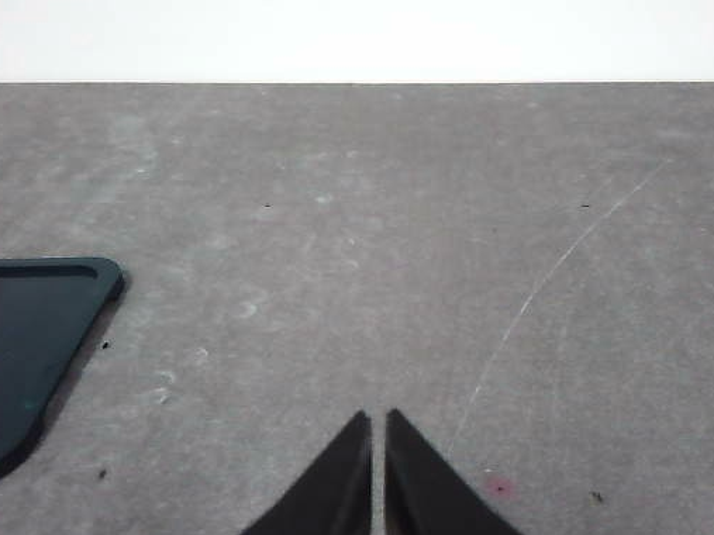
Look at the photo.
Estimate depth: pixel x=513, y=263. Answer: 381 mm
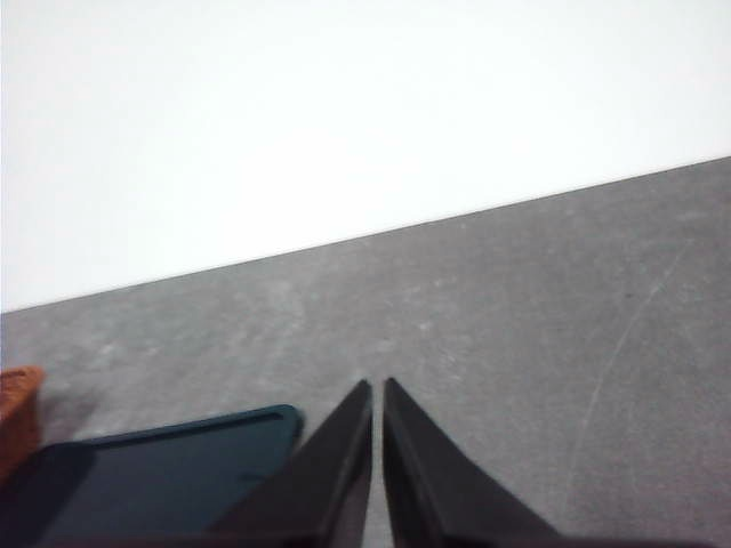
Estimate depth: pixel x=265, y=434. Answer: 420 mm
